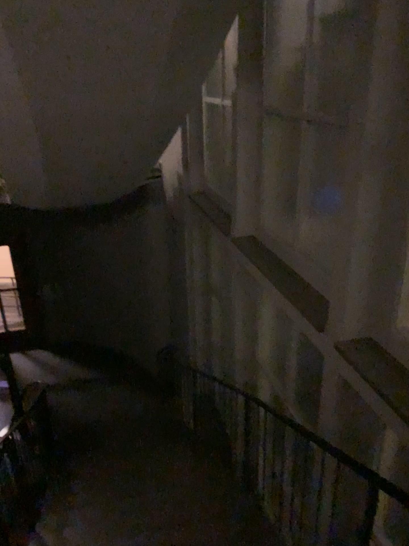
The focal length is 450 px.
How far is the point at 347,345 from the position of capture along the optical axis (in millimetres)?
2260

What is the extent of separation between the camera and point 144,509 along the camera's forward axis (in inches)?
132

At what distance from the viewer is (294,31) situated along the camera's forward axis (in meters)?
2.95

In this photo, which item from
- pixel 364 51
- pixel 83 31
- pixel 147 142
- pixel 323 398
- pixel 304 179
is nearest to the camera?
pixel 364 51

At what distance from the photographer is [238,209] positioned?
143 inches

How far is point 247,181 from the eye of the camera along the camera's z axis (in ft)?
11.6

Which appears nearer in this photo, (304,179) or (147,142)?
(304,179)

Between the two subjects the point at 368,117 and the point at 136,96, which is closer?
the point at 368,117

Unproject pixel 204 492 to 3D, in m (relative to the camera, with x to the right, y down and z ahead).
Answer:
(0.01, 1.78, 3.60)

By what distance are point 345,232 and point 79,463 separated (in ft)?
12.3

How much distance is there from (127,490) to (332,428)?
6.85 feet

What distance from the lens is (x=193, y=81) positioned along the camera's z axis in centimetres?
303

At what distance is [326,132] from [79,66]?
4.44 ft

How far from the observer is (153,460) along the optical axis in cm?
441

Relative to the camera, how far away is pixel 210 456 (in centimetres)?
438

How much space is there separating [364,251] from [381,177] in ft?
1.16

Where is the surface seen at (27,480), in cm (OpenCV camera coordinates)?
(-134, 161, 345)

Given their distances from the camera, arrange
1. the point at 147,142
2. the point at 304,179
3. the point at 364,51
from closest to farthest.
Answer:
the point at 364,51 < the point at 304,179 < the point at 147,142

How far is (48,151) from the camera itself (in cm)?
362

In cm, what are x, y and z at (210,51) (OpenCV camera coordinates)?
(4, -129, 272)

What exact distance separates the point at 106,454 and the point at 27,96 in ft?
11.8

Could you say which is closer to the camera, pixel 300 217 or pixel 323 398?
pixel 323 398

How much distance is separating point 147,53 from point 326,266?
1513 mm
